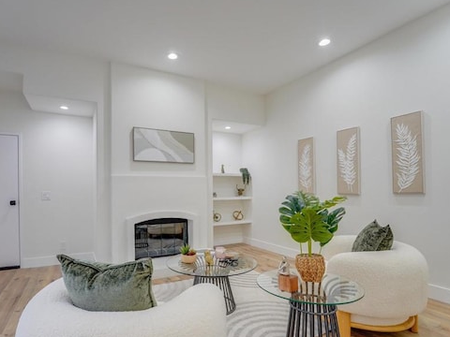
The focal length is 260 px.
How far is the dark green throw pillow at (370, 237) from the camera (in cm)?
224.8
